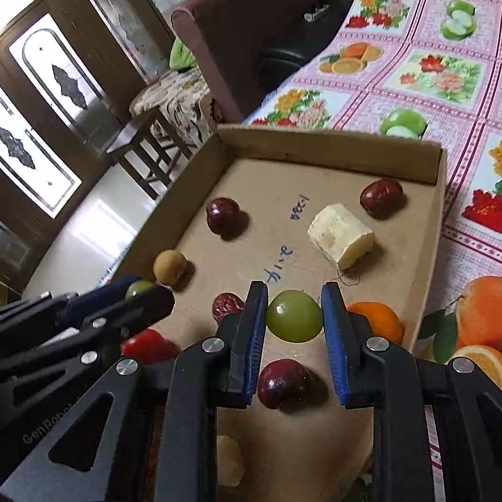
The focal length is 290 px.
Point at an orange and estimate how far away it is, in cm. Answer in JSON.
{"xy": [384, 321], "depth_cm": 12.4}
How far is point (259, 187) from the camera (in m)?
0.246
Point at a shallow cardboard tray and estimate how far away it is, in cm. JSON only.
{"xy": [306, 456], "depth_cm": 11.6}
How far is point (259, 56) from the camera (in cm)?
120.4
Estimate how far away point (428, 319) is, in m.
0.144
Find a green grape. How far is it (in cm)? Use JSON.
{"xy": [293, 315], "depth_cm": 11.1}
